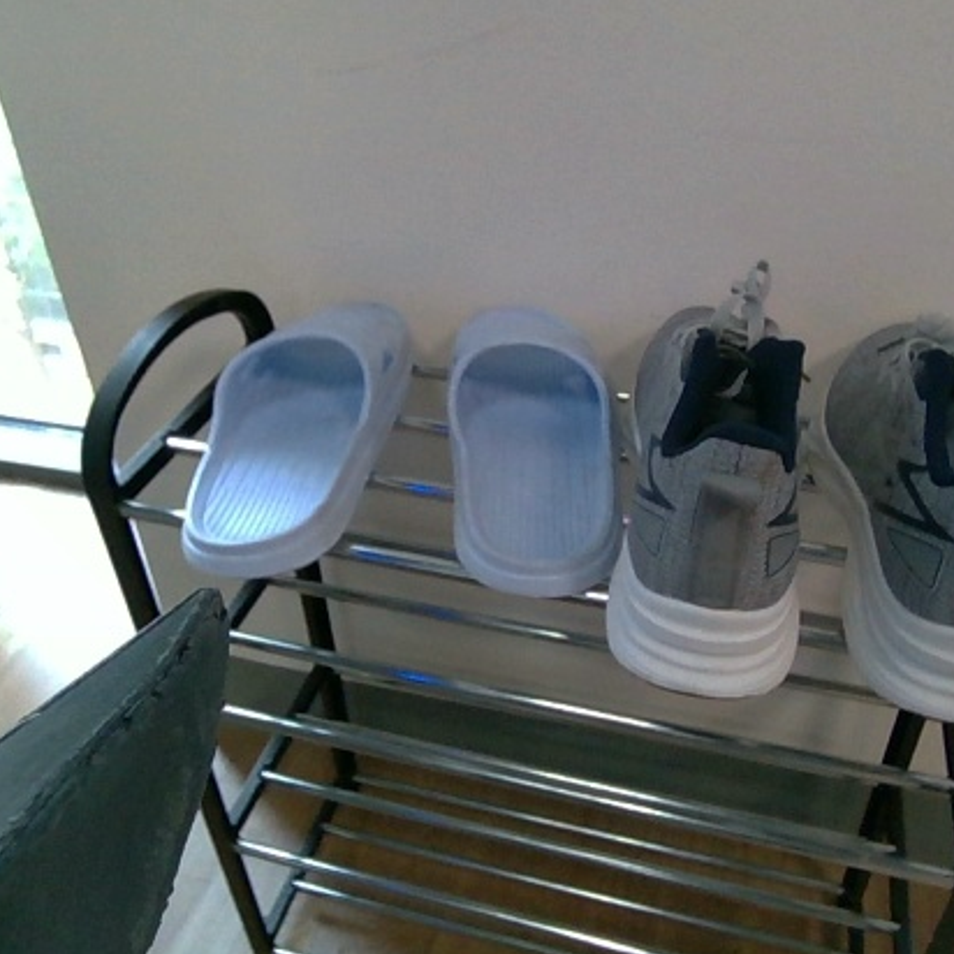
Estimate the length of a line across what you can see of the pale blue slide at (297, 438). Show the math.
Physical size ~ 9.2 cm
Opposite edges: (213, 417), (375, 458)
Size in the image = sqrt((375 - 213)**2 + (458 - 417)**2) = 167 px
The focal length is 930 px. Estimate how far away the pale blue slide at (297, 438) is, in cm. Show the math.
Depth = focal length * physical size / size in the image = 930 * 9.2 / 167 = 51.2 cm
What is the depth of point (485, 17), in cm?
50.8
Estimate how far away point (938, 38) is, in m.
0.47
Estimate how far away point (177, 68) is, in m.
0.56
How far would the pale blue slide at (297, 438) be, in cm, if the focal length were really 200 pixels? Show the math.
Depth = focal length * physical size / size in the image = 200 * 9.2 / 167 = 11.0 cm
